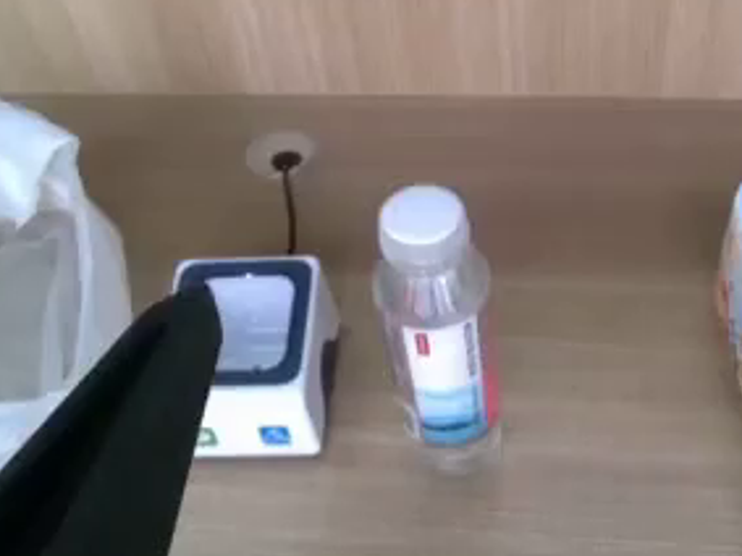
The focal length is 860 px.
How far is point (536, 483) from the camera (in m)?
0.520
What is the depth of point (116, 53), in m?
0.681
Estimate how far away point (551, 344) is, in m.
0.579
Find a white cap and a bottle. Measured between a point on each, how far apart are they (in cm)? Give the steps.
White cap: pixel (420, 221), depth ≈ 37.4 cm
Bottle: pixel (431, 271), depth ≈ 38.1 cm
Gap across the image ≈ 2.2 cm
Depth gap = 38.1 − 37.4 = 0.7 cm
Distance = √(gap across the image² + depth gap²) = √(2.2² + 0.7²) = 2.3 cm
